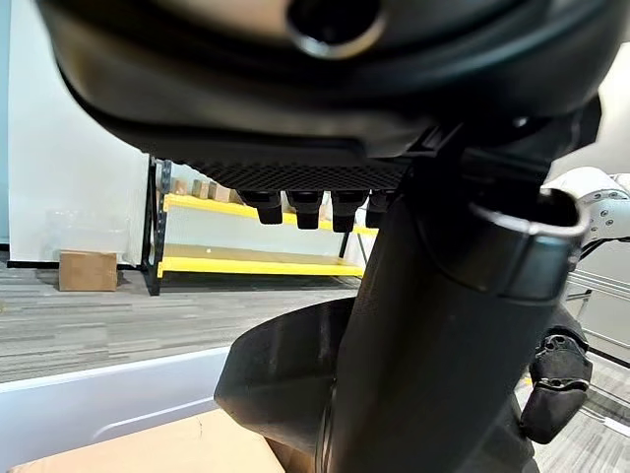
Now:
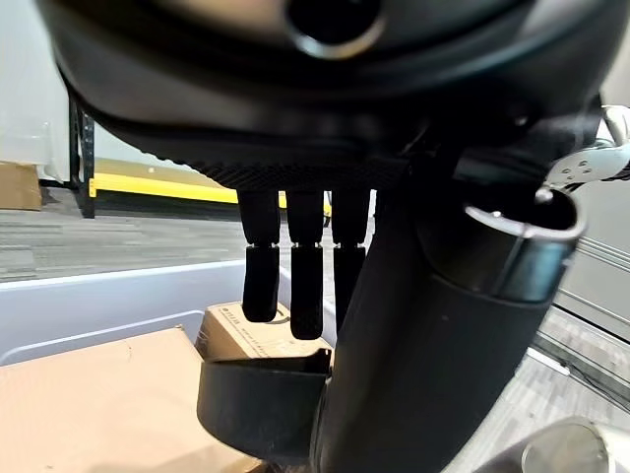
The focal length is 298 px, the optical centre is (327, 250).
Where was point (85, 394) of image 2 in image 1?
[161, 472]
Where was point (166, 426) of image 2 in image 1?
out of view
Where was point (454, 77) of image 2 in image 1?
on the gripper
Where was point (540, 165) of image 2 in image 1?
on the gripper
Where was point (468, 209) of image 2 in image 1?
moved
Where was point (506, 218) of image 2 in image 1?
on the gripper
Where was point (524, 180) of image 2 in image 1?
on the gripper
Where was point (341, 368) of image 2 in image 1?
on the gripper
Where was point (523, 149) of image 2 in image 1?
on the gripper
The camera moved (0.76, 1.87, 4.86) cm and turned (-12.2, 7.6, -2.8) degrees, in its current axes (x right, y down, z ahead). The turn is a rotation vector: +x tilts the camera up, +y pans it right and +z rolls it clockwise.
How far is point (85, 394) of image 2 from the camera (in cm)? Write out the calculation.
Match in image 1: (161, 472)
Lens distortion: small
Without the rotation = (161, 472) rotated by (12.2, -7.6, 2.8) degrees = (121, 391)
Parallax in x = 121 - 85 = 36 px
Pixels from centre = 121 - 327 = -206 px
Depth = (focal length * move right - pixels from centre * move ahead) / parallax = (298 * 0.76 - (-206) * 4.86) / 36 = (226.48 - (-1001.16)) / 36 = 1227.64 / 36 = 34.1 cm
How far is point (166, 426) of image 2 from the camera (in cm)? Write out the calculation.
Match in image 1: out of view, so can't triangulate
Estimated depth: about 33.4 cm
